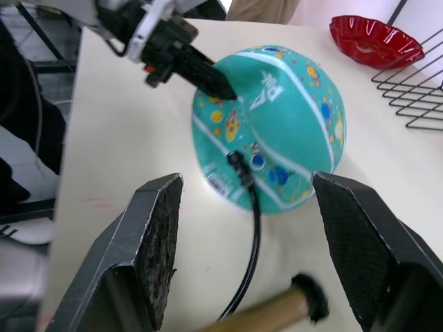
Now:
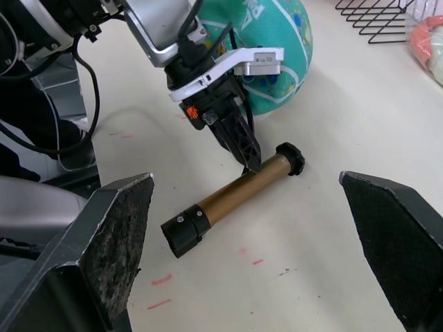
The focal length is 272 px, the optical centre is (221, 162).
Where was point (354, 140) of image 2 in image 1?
hidden
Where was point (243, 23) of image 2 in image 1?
[253, 103]
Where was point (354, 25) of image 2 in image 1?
[391, 103]
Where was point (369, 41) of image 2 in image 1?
[408, 125]
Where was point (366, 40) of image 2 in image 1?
[403, 123]
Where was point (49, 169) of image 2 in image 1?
[46, 185]
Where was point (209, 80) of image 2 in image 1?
moved
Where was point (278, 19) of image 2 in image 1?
[300, 106]
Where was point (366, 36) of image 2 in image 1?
[404, 118]
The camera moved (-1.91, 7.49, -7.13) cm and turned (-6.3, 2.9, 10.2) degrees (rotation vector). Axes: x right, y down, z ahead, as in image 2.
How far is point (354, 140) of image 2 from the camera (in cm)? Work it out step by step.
Same point in image 1: hidden, so can't triangulate
Depth ≈ 39.2 cm
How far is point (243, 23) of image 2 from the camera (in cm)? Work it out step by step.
Same point in image 1: (253, 103)
Lens distortion: small
With the camera's turn undone = (253, 103) rotated by (6.3, -2.9, -10.2) degrees = (226, 68)
Shift in y = 68 − 23 = 45 px
Pixels from centre = 68 − 162 = -94 px
Depth = (focal length × move down − pixels from centre × move ahead) / shift = (272 × 7.49 − (-94) × (-7.13)) / 45 = (2037.28 − 670.22) / 45 = 1367.06 / 45 = 30.4 cm
